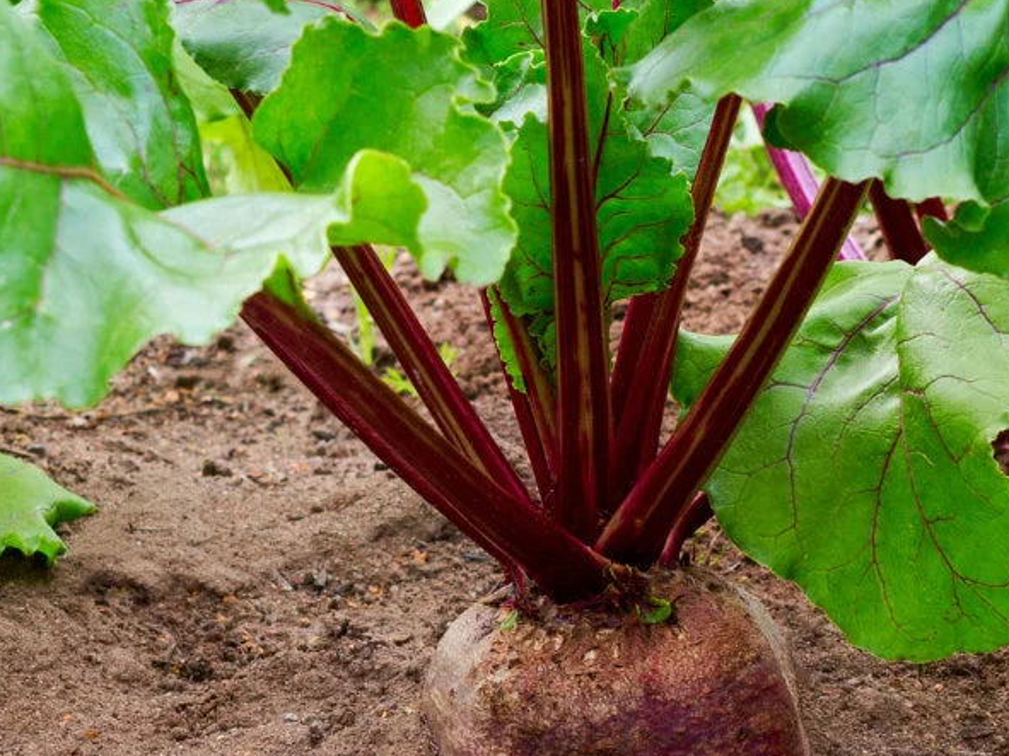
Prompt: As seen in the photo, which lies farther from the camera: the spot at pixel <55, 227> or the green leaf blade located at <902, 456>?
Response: For the spot at pixel <55, 227> versus the green leaf blade located at <902, 456>, the deeper object is the green leaf blade located at <902, 456>.

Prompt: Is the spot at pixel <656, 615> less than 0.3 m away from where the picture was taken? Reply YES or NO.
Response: NO

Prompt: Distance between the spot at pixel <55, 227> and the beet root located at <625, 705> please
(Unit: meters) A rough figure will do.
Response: Between the spot at pixel <55, 227> and the beet root located at <625, 705>, the distance is 0.18 m.

